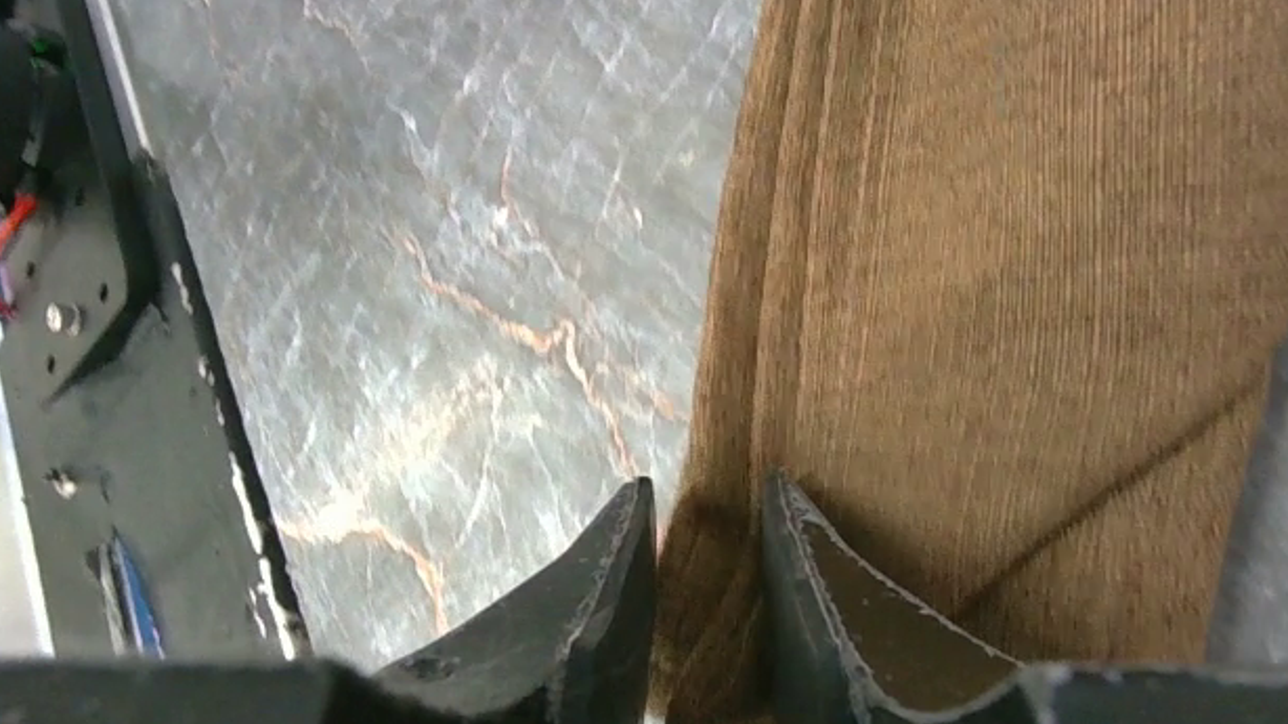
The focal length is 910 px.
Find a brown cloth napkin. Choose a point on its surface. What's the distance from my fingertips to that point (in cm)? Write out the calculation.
Where the fingertips would meet: at (709, 500), depth ≈ 15.0 cm
Brown cloth napkin: at (1010, 259), depth ≈ 13.0 cm
Forward = object depth - fingertip depth = 13.0 - 15.0 = -2.0 cm
Right of the fingertips ≈ 4.3 cm
Down from the fingertips ≈ -3.7 cm
Distance = √(forward² + right² + down²) = √((-2.0)² + 4.3² + (-3.7)²) = 6.0 cm
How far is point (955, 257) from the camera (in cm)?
13.6
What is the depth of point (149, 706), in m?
0.03
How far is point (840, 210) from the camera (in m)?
0.15
